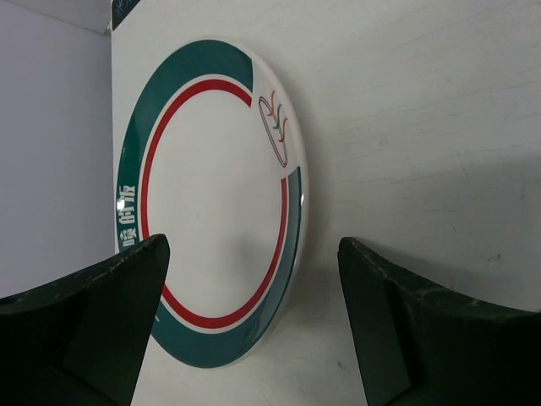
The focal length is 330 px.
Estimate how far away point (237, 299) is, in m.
0.200
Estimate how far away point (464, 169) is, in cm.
11.9
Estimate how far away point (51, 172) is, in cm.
35.1
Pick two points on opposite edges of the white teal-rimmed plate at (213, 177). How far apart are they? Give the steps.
True size ≈ 18.6 cm
Edge pixels: (211, 39), (211, 367)
Apparent size = 367 − 39 = 328 px
